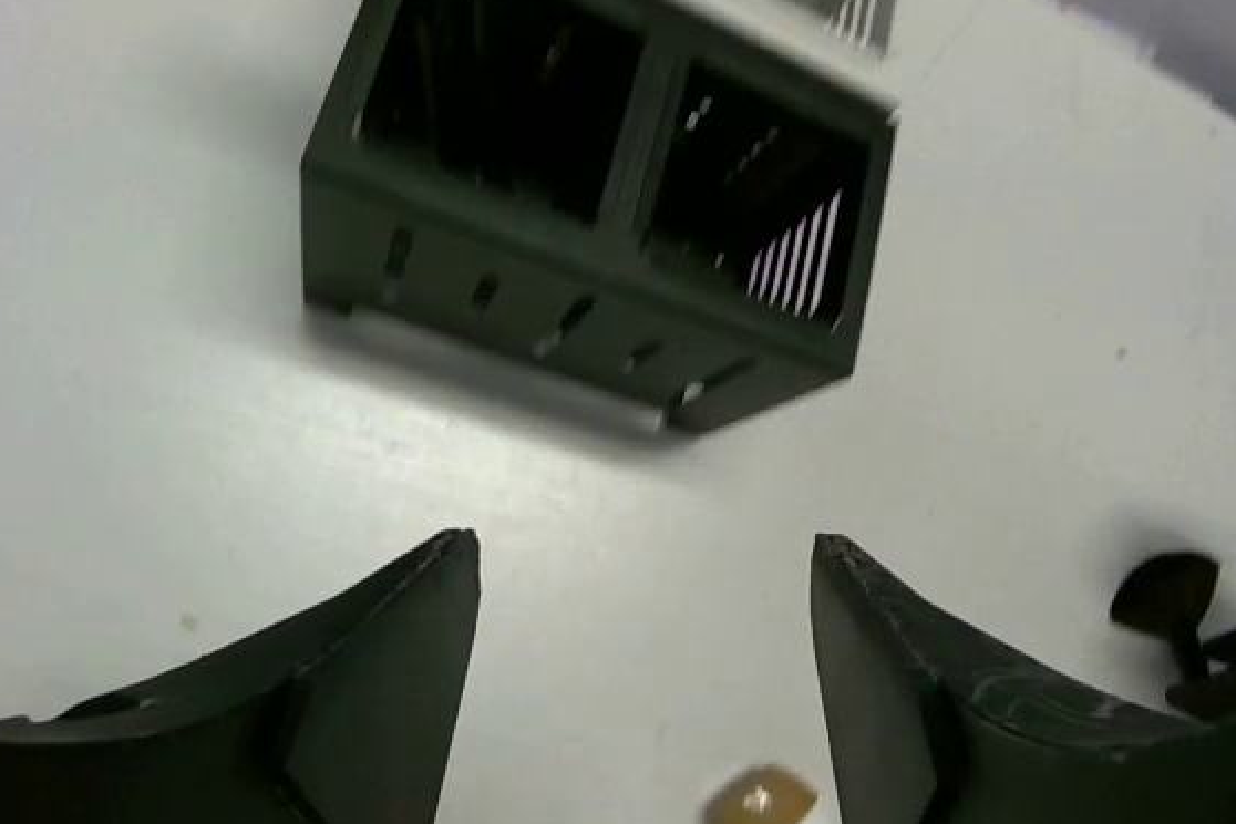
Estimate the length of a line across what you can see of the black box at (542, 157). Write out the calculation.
Real size: about 18.7 cm
Edges: (330, 86), (869, 267)
Apparent size = sqrt((869 - 330)^2 + (267 - 86)^2) = 569 px
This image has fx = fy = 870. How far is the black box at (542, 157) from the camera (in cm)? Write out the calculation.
Depth = focal length * real size / apparent size = 870 * 18.7 / 569 = 28.6 cm
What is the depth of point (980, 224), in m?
0.516
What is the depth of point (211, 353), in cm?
34.7
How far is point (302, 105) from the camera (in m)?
0.376
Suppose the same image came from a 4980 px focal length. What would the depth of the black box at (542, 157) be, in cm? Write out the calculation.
Depth = focal length * real size / apparent size = 4980 * 18.7 / 569 = 163.7 cm
